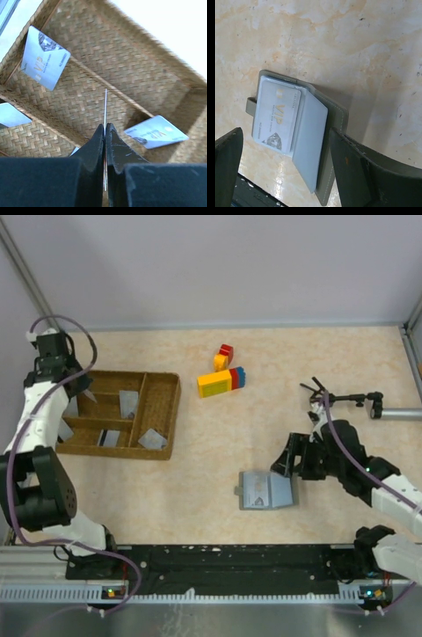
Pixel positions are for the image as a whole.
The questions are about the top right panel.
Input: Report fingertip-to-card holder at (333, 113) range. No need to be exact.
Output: Roughly 4 cm.
